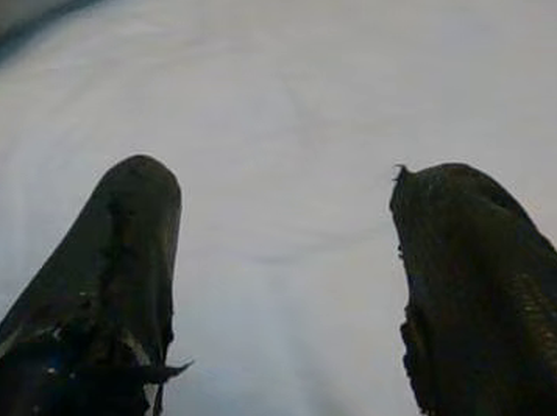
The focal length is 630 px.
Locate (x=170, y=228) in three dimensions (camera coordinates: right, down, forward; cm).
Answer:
(-1.6, 0.3, 9.1)

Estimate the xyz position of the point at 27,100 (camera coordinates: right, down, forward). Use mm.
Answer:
(-194, -82, 472)

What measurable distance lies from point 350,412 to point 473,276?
0.256m

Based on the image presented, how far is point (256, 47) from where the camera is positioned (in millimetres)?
521

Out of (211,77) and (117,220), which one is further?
(211,77)

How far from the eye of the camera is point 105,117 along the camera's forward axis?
453 mm

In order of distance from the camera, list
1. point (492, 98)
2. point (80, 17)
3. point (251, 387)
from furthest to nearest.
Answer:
point (80, 17) → point (492, 98) → point (251, 387)

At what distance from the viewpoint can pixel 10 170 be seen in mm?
421

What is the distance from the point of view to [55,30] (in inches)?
21.77

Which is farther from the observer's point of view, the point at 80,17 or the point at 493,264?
the point at 80,17

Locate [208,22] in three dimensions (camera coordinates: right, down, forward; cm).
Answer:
(-6.4, -16.8, 55.7)

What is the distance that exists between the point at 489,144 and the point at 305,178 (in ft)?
0.406

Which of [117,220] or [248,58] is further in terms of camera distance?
[248,58]

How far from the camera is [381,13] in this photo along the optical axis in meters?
0.561

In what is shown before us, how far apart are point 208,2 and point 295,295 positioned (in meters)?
0.355

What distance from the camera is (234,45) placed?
52.4 cm

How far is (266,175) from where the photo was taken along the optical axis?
15.98 inches

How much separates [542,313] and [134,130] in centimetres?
40.2

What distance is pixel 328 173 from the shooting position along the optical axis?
1.330 feet

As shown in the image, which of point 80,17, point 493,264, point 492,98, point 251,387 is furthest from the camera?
point 80,17

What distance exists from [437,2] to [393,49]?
98mm

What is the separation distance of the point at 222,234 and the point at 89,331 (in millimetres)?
311

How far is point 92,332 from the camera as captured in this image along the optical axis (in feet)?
0.210
